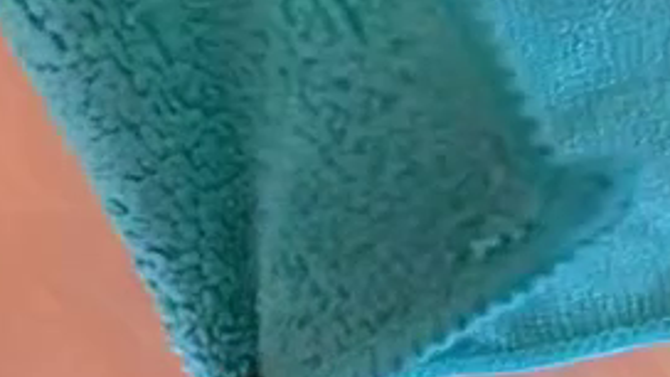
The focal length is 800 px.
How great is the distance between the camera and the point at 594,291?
0.154 metres

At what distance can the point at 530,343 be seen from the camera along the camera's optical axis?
15.7cm

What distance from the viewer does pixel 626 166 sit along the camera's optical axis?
136 millimetres

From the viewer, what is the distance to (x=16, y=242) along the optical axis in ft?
0.589

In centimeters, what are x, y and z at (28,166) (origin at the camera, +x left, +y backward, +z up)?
(7.0, -17.5, 0.5)

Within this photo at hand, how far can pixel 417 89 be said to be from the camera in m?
0.128

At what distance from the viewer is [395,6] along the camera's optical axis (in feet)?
0.423

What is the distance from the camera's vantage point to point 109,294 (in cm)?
17.8

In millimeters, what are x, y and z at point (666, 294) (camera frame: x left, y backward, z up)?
(-59, -153, -20)

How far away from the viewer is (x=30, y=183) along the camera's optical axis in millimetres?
176

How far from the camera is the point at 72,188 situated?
6.87 inches

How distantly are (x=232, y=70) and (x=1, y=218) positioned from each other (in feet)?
0.271

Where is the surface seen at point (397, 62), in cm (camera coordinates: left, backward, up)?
(-0.9, -12.8, 1.9)
